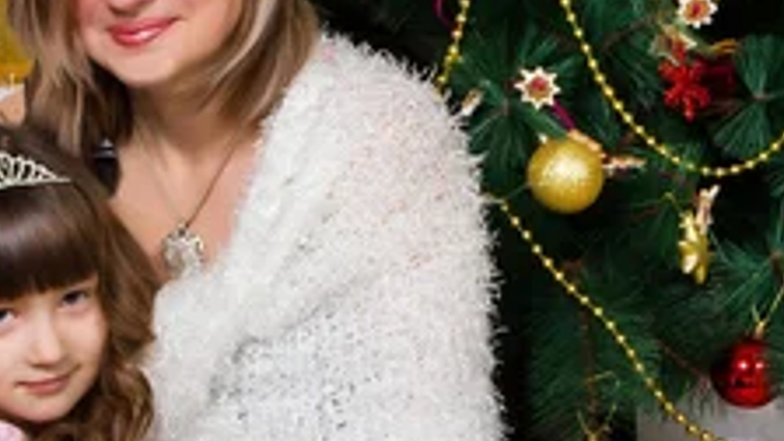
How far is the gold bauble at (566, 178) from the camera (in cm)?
255.1
